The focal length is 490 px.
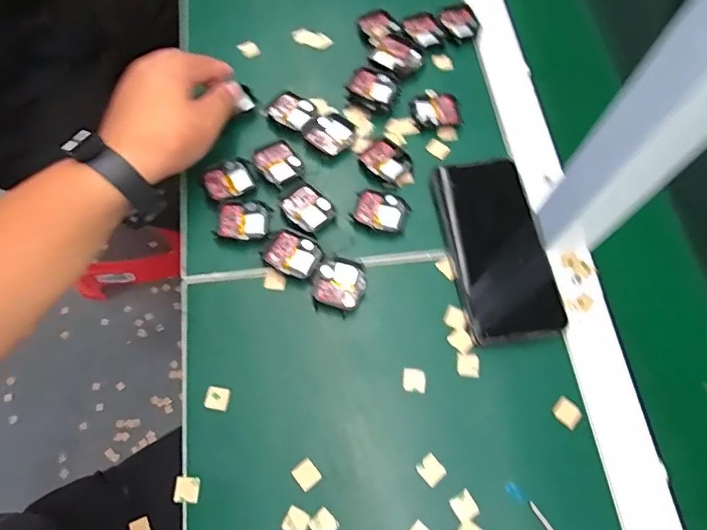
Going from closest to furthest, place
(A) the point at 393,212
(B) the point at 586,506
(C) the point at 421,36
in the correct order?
(B) the point at 586,506, (A) the point at 393,212, (C) the point at 421,36

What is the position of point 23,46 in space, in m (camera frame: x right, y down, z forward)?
(-0.385, -0.254, 0.584)

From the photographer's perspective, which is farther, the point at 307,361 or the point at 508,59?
the point at 508,59

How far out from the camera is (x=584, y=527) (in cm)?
33.5

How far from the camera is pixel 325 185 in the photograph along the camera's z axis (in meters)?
0.439

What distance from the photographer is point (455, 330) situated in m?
0.390

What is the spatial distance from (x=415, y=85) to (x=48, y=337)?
1.017 m

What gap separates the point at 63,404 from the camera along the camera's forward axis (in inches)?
41.26

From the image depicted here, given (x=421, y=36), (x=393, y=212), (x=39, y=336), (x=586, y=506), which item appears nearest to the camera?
(x=586, y=506)

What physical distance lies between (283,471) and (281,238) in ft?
0.598

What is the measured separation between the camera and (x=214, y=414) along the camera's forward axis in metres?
0.359

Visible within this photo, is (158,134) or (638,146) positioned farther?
(158,134)

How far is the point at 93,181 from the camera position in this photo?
0.349m

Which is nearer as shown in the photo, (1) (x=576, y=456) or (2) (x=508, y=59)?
(1) (x=576, y=456)

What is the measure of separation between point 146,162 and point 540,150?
0.342 meters

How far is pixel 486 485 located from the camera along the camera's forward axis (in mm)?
345

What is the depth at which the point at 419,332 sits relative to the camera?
38.9cm

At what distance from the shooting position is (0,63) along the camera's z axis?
0.579 meters

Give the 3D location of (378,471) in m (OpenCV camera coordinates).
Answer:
(0.018, 0.147, 0.346)

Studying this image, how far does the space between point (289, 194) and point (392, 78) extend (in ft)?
0.517

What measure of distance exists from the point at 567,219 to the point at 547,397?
0.136m

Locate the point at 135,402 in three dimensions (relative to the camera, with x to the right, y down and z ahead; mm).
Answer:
(-473, 299, 1053)

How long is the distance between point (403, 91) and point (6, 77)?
0.477 meters
